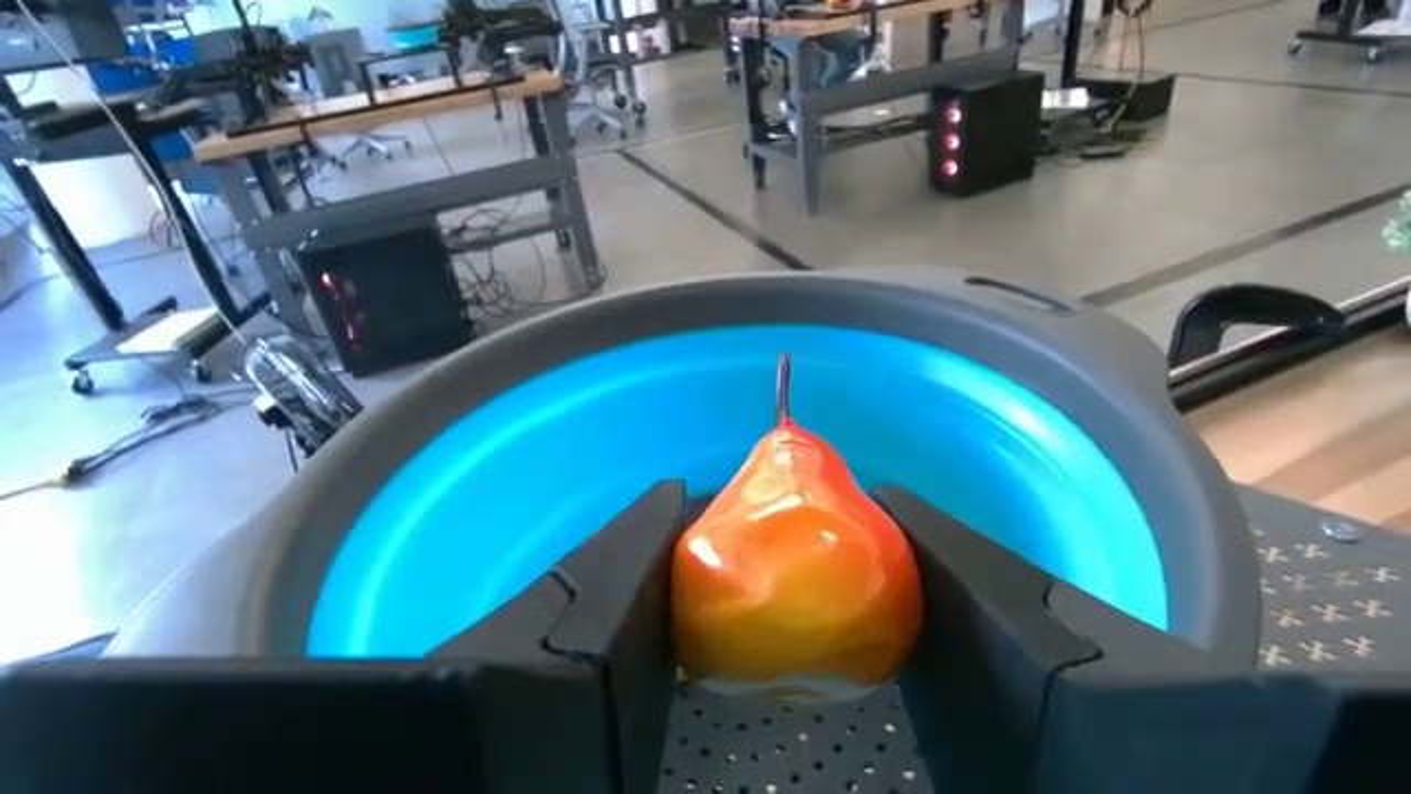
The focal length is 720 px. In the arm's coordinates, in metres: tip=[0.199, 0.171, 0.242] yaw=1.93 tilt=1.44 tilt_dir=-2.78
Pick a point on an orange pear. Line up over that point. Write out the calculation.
Orange pear: at (796, 561)
Where the gripper would land: (775, 526)
Error right in the image ~ 0.001 m
Error up in the image ~ -0.023 m
Image right, in the arm's axes = (cos(yaw), sin(yaw)) = (cos(1.93), sin(1.93)) = (-0.352, 0.936)
Image up, in the arm's axes = (-sin(yaw), cos(yaw)) = (-0.936, -0.352)
Move = error right * image right + error up * image up = 0.001 * (-0.352, 0.936) + (-0.023) * (-0.936, -0.352) = (0.021, 0.009) m
Goal = tip + move = (0.199, 0.171) + (0.021, 0.009) = (0.220, 0.180) m
Distance to move = sqrt(0.021**2 + 0.009**2) = 0.023 m
Lined up to begin with (within 0.02 m)? 0.023 >= 0.02, so no
